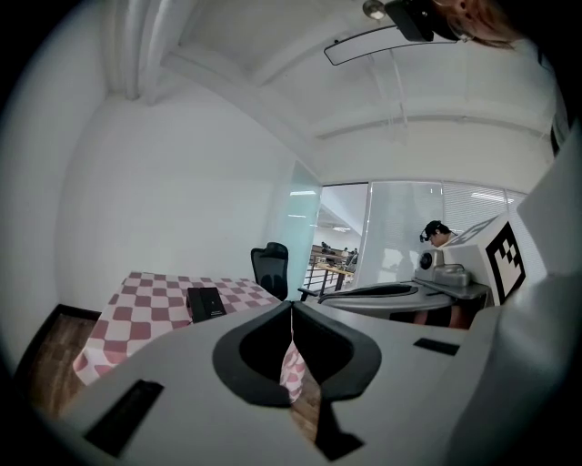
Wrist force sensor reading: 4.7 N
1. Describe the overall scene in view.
A wide-angle view shows a white-walled room with a table, an office chair and glass partitions looking out to another area. Pale gripper parts with black tips fill the foreground, and a person in a dark cap is on the right beside some equipment.
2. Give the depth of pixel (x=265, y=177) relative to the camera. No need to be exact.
1.7 meters
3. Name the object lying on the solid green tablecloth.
The tablecloth is checkered, not solid green; a dark boxy object lies on it.
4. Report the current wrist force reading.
The wrist force sensor reads 4.7 N.
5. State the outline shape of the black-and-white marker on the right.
Square
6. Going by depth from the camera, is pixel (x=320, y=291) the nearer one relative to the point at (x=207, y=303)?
No
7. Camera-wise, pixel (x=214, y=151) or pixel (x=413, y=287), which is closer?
Pixel (x=413, y=287)
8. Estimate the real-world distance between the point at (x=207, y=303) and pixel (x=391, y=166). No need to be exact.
2.7 meters
